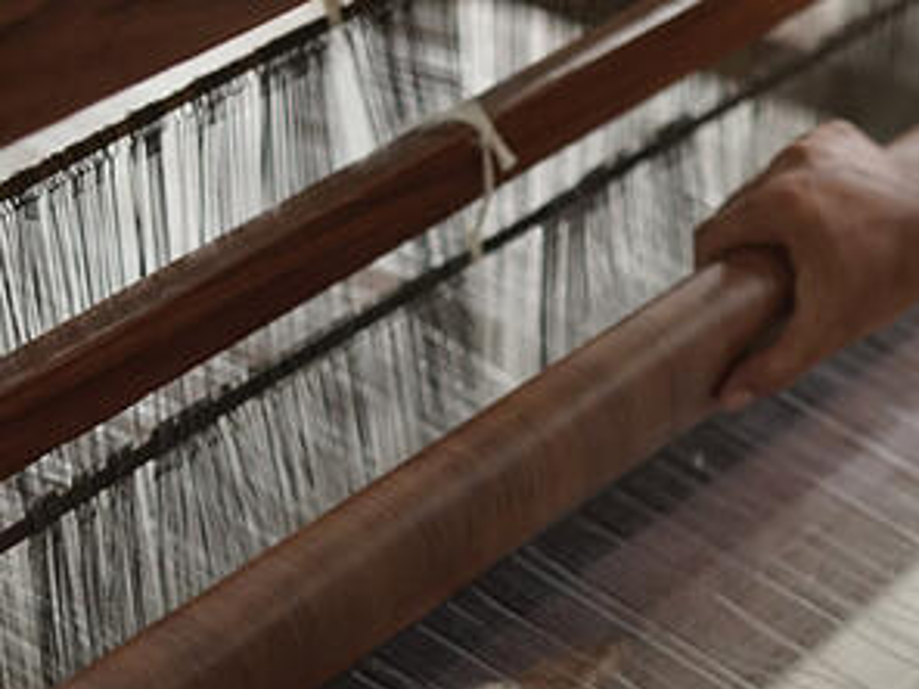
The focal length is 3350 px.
Query: Tell me how far into the scene the knotted string sits, measured from the camera.
Result: 1.90 metres
